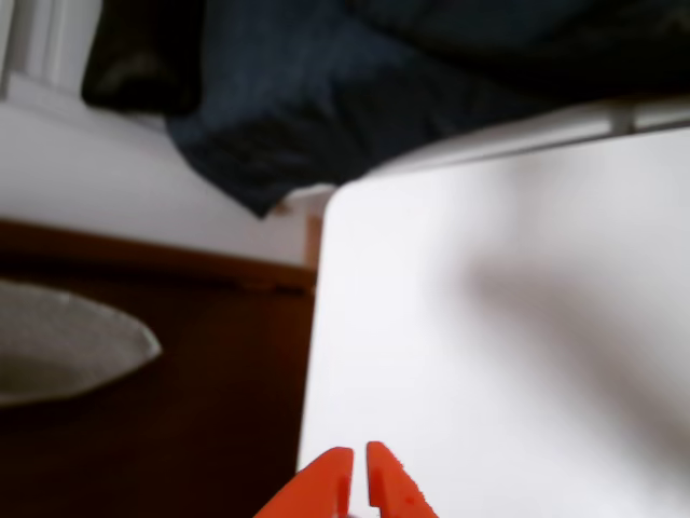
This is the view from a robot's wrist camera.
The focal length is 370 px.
The point at (150, 108) lies at roughly 65.1 centimetres from the camera.
Out of the point at (311, 215) and the point at (37, 352), the one further from the camera is the point at (311, 215).
The point at (666, 257) sits 23.6 centimetres from the camera.
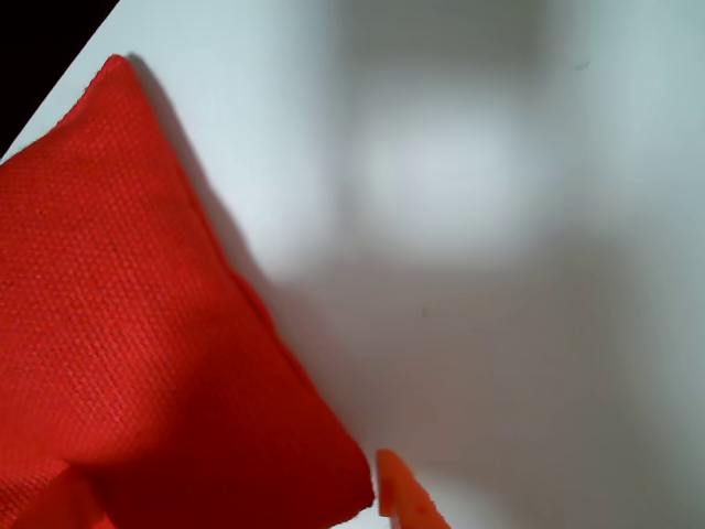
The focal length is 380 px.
The point at (703, 363) lies at roughly 17.8 centimetres from the camera.
The point at (703, 347) sits 17.7 centimetres from the camera.
